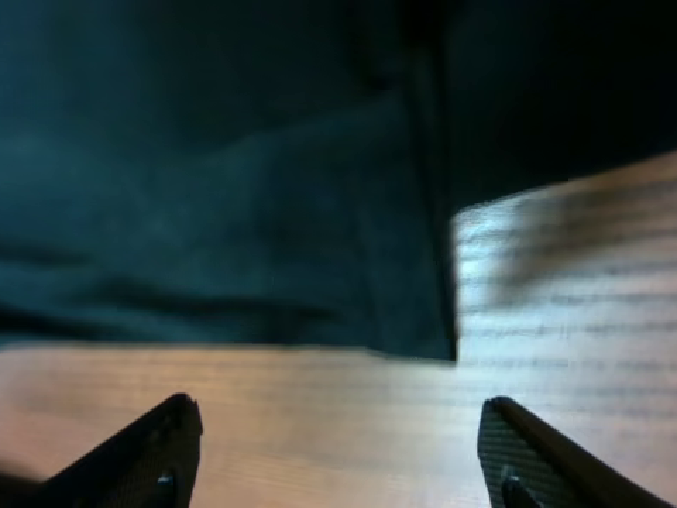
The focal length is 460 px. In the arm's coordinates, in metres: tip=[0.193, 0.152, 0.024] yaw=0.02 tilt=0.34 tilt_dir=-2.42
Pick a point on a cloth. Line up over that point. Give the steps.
Cloth: pixel (155, 185)
Where the gripper would land: (373, 308)
Error right in the image ~ -0.059 m
Error up in the image ~ 0.027 m
Image right, in the arm's axes = (cos(yaw), sin(yaw)) = (cos(0.02), sin(0.02)) = (1.000, 0.020)
Image up, in the arm's axes = (-sin(yaw), cos(yaw)) = (-0.020, 1.000)
Move = error right * image right + error up * image up = -0.059 * (1.000, 0.020) + 0.027 * (-0.020, 1.000) = (-0.060, 0.026) m
New position = tip + move = (0.193, 0.152) + (-0.060, 0.026) = (0.133, 0.178) m
Length of the move = sqrt((-0.060)**2 + 0.026**2) = 0.065 m
Lined up already (within 0.02 m)? 0.065 >= 0.02, so no
